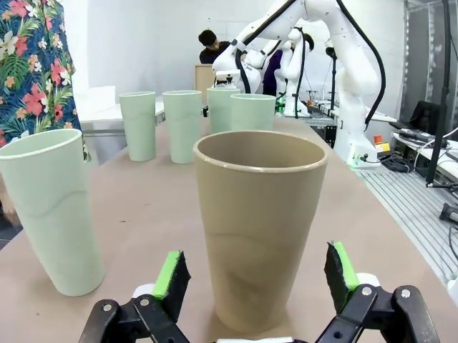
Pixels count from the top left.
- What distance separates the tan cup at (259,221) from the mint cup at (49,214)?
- Roughly 16.8 centimeters
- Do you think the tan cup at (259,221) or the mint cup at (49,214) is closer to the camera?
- The tan cup
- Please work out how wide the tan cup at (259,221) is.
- Roughly 7.1 centimeters
